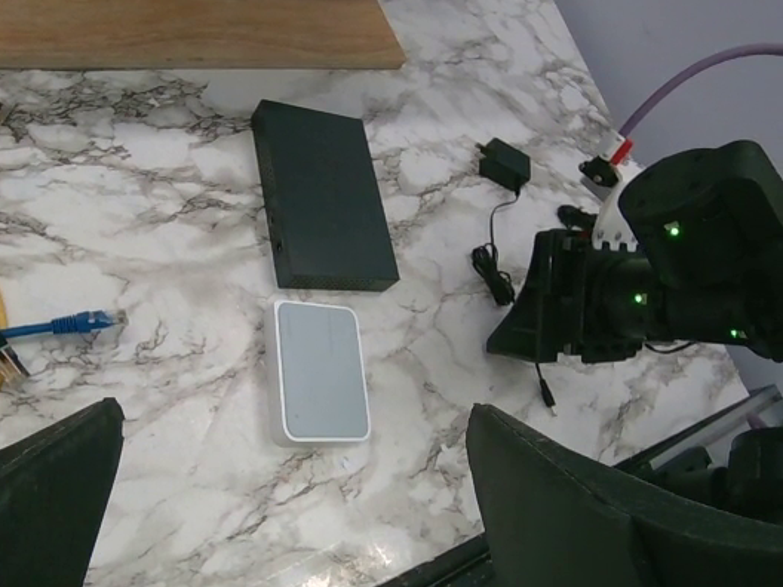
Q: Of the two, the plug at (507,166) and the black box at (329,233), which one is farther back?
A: The plug
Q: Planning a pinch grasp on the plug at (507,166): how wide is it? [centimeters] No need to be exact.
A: 4 cm
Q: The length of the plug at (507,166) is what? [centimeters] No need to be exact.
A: 6 cm
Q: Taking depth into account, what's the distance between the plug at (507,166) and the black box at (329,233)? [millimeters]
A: 255 mm
